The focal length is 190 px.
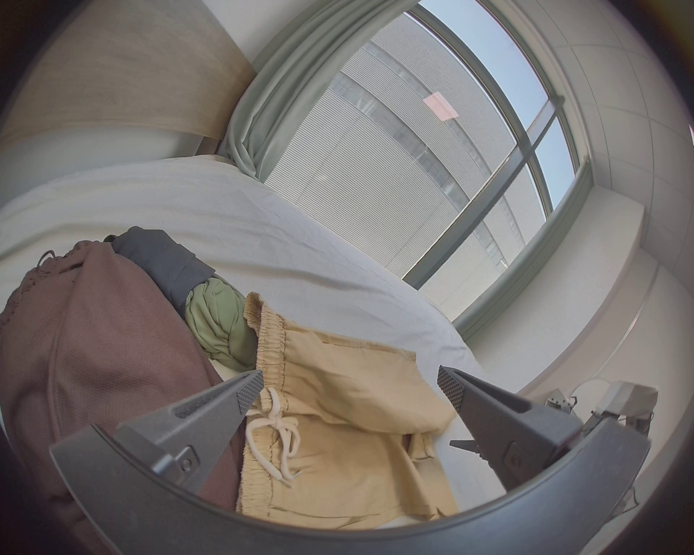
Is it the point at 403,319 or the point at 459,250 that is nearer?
the point at 403,319

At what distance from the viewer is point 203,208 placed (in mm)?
378

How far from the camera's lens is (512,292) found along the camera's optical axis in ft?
4.974

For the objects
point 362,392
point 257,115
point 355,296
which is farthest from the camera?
point 257,115

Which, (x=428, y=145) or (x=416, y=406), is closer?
(x=416, y=406)

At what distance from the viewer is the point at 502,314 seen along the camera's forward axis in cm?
160.7

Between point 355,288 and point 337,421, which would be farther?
point 355,288

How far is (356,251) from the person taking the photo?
111.7 cm

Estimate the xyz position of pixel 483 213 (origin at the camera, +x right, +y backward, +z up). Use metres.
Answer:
(1.036, -1.182, 0.490)

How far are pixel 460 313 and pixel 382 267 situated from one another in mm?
1116

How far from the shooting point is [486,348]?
62.54 inches

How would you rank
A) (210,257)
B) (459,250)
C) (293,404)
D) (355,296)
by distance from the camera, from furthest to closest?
1. (459,250)
2. (355,296)
3. (210,257)
4. (293,404)

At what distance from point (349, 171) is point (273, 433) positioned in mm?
1231

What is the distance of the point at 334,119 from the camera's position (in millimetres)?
888

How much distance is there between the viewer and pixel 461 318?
163.3 cm

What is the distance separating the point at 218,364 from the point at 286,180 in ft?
3.653

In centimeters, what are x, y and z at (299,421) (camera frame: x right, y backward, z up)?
(-5.7, -18.6, -17.2)

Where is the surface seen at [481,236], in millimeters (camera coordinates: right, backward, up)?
(1116, -1326, 344)

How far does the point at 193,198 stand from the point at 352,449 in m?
0.623

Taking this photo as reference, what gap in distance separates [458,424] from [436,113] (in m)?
1.591

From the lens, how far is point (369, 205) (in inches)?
47.12

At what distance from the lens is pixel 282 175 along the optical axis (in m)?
1.014

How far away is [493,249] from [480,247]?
0.181 m
